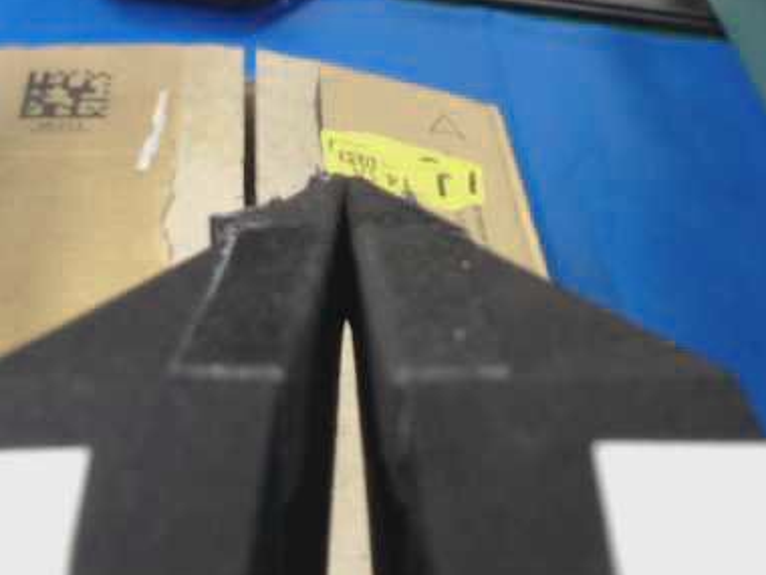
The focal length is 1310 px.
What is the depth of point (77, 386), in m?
0.096
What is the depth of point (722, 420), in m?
0.089
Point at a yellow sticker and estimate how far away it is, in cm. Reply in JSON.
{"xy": [444, 182], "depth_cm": 46.9}
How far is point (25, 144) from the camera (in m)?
0.441
